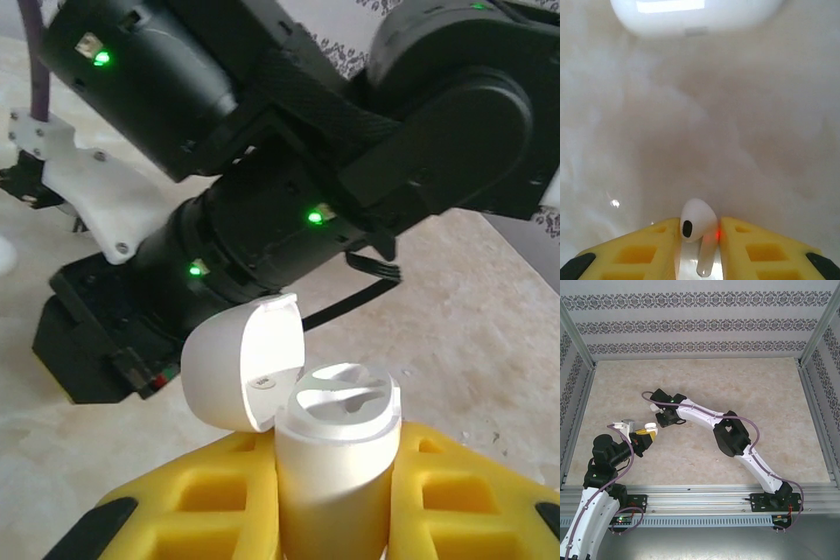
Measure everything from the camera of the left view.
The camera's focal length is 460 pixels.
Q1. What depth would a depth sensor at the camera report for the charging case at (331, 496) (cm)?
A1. Around 7.0 cm.

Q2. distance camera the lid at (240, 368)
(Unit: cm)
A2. Around 7.1 cm.

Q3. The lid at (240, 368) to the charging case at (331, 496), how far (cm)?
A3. Around 2.4 cm.

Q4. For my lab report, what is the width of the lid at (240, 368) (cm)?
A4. Around 2.1 cm.

